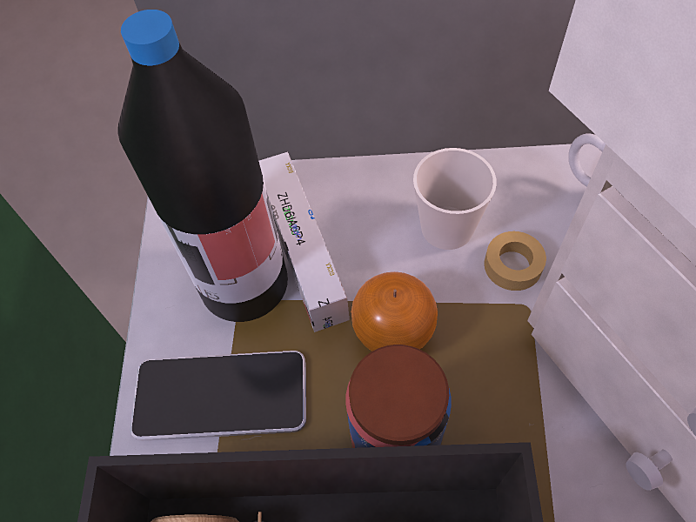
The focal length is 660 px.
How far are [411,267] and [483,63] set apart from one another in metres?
0.334

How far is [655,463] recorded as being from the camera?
479 millimetres

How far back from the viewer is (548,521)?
1.724 feet

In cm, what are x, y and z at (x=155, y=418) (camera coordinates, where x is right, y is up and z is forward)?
(-16.9, -13.8, 57.5)

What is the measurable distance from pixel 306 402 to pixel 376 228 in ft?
0.643

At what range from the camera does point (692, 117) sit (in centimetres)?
21.9

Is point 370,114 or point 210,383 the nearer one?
point 210,383

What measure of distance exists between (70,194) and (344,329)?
120.3cm

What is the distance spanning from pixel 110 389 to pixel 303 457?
740mm

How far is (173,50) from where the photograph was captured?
0.389m

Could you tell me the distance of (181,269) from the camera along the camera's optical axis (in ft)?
2.174

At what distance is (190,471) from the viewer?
0.462 m

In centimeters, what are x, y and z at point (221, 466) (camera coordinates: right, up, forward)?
(-8.8, -14.2, 45.3)

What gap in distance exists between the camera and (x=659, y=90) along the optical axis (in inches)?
8.91

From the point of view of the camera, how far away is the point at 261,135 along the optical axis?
93.4 cm

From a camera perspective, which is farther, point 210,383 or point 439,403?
point 210,383

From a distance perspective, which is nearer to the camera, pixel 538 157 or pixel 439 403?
pixel 439 403
